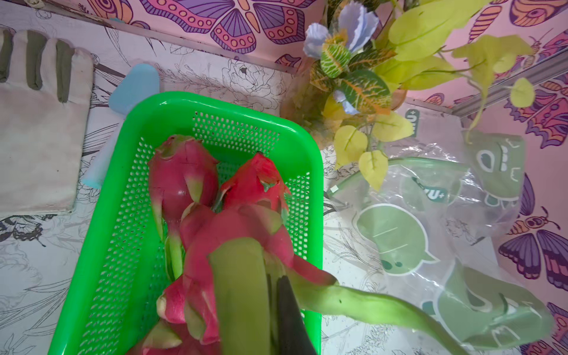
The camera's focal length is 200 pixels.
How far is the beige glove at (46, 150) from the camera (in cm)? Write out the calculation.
Real span ≈ 25.3 cm
Edge pixels: (46, 40), (46, 213)
Span in the image = 213 - 40 = 173 px
Depth = focal length × real span / span in the image = 200 × 25.3 / 173 = 29.2 cm
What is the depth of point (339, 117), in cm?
30.6
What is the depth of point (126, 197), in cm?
23.1
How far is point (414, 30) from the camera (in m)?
0.207
